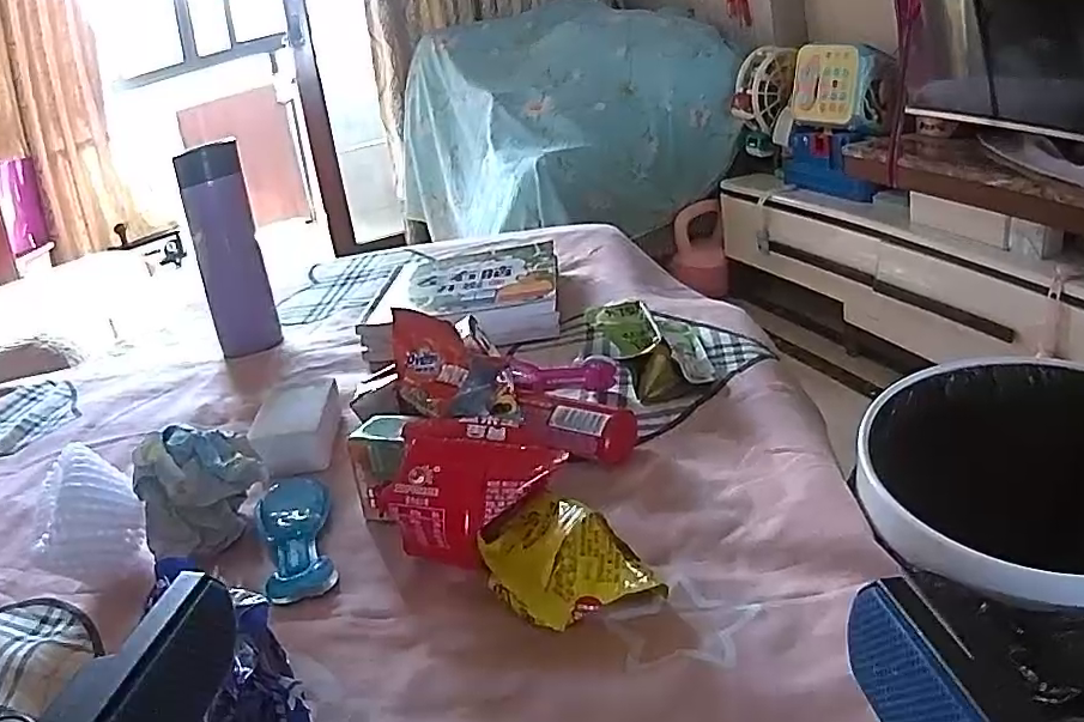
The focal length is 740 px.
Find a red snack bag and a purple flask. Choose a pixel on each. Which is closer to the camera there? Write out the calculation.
Red snack bag: pixel (464, 472), depth ≈ 31.3 cm
Purple flask: pixel (211, 184), depth ≈ 59.4 cm
Comparison: 31.3 < 59.4
Closer: red snack bag
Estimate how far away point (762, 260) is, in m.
1.713
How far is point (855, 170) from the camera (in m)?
1.336
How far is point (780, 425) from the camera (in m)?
0.381
